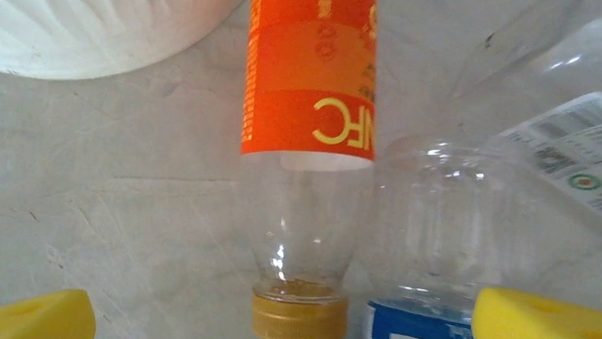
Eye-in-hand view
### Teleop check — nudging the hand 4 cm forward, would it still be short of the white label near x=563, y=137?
Yes.

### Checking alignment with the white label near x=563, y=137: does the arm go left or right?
Right.

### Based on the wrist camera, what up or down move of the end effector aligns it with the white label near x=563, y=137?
Up 1.0 cm.

